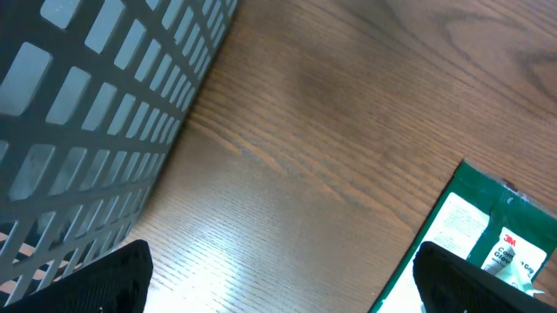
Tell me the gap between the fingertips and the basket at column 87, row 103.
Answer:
118 mm
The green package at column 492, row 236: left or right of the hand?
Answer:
right
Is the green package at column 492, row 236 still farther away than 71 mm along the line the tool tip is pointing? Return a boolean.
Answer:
true
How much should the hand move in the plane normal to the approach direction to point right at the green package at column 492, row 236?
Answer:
243 mm right; 151 mm down
